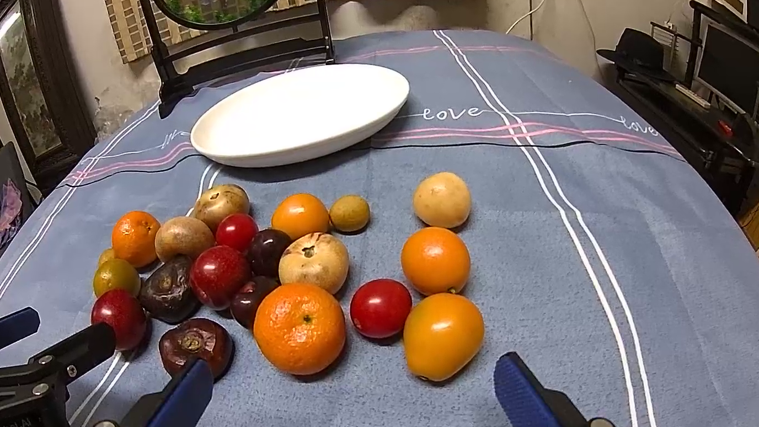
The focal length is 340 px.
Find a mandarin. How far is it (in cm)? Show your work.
Pixel: (299, 329)
Endpoints: (253, 329), (345, 329)
Span in the image = 345 - 253 = 92 px
True span ≈ 4.3 cm
Depth = focal length · true span / span in the image = 340 · 4.3 / 92 = 15.9 cm
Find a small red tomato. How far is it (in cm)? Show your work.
Pixel: (381, 302)
Endpoints: (380, 279), (380, 338)
Span in the image = 338 - 279 = 59 px
True span ≈ 2.9 cm
Depth = focal length · true span / span in the image = 340 · 2.9 / 59 = 16.7 cm
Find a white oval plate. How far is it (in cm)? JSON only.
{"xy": [308, 112], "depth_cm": 38.5}
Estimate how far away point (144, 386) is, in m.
0.167
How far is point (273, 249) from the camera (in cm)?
20.2
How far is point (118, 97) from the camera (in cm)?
119.6
